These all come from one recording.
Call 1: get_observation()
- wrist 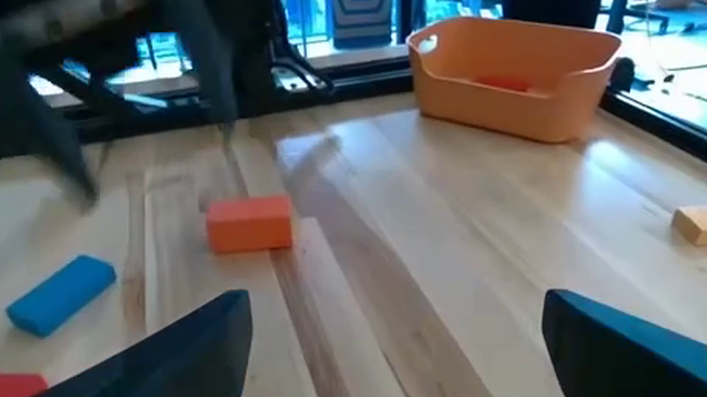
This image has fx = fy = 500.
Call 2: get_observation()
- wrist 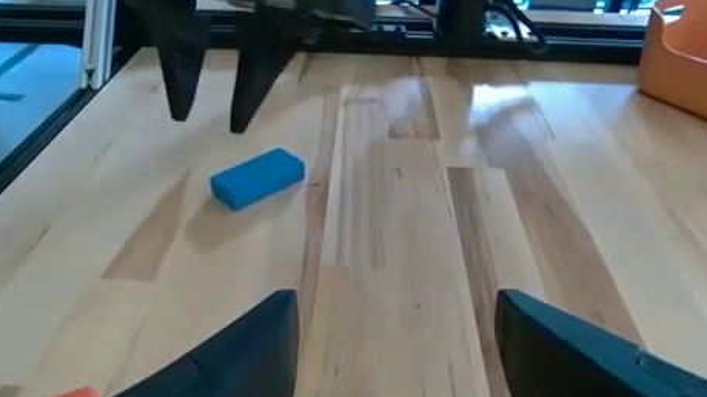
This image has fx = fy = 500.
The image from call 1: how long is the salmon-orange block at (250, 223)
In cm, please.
Roughly 6.0 cm.
